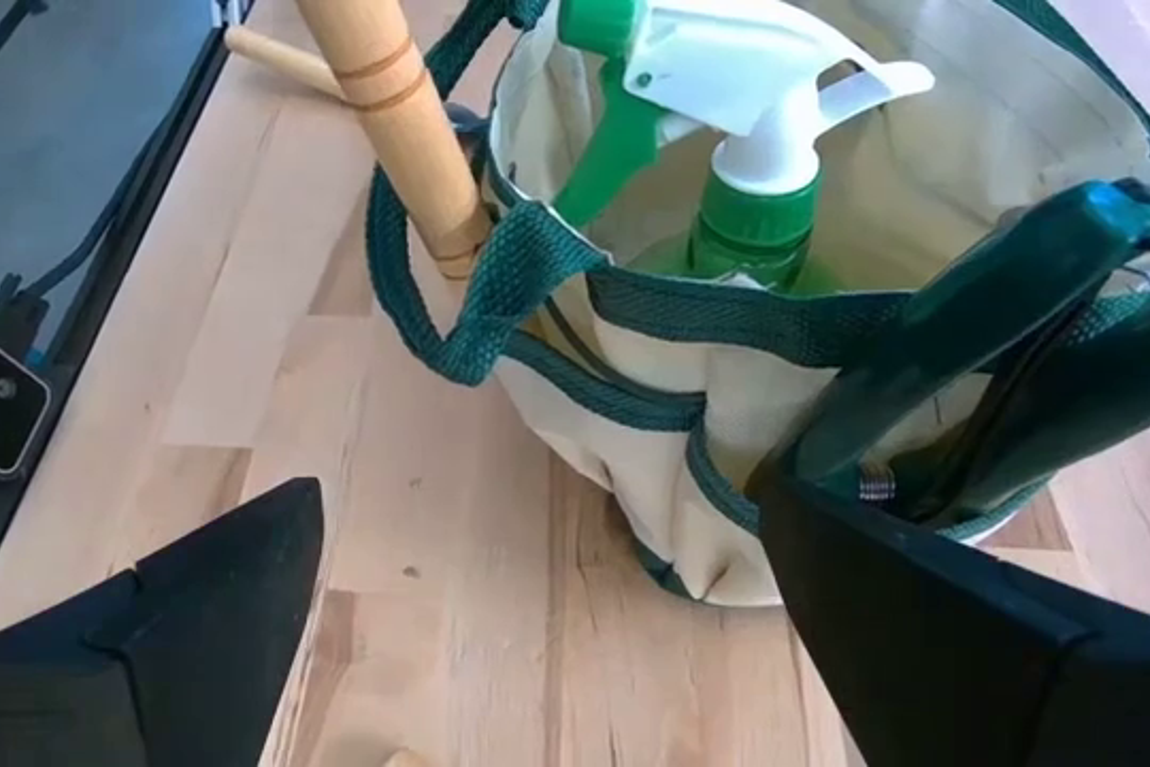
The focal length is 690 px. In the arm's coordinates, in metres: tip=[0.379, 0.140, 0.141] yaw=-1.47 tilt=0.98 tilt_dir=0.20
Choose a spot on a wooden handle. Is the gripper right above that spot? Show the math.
Wooden handle: at (360, 30)
Going straight down, the gripper lands at: (583, 693)
Gap right in the image ≈ -0.030 m
Gap up in the image ≈ 0.079 m
Image right, in the arm's axes = (cos(yaw), sin(yaw)) = (cos(-1.47), sin(-1.47)) = (0.101, -0.995)
Image up, in the arm's axes = (-sin(yaw), cos(yaw)) = (0.995, 0.101)
Move = gap right · image right + gap up · image up = -0.030 · (0.101, -0.995) + 0.079 · (0.995, 0.101) = (0.076, 0.038) m
Goal = tip + move = (0.379, 0.140) + (0.076, 0.038) = (0.455, 0.178) m
Length of the move = √(0.076² + 0.038²) = 0.085 m
Lined up (within 0.02 m)? 0.085 ≥ 0.02, so no
